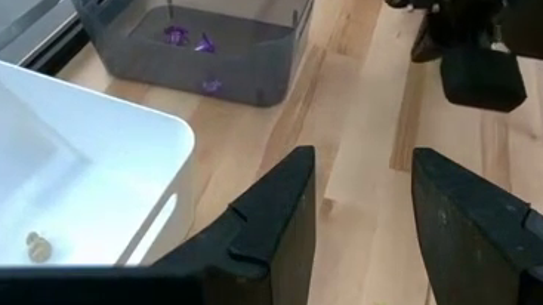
How long is a straight line from the fingertips to the white bin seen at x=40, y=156? -> 13.5 in
